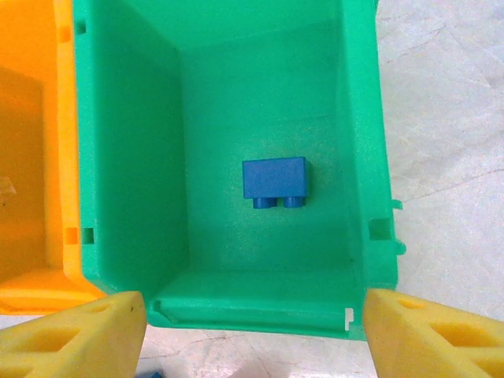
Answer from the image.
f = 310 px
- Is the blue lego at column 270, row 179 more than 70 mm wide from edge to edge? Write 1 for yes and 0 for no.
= 0
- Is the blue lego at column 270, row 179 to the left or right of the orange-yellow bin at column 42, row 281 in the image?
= right
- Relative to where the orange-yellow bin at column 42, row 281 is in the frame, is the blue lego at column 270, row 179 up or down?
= up
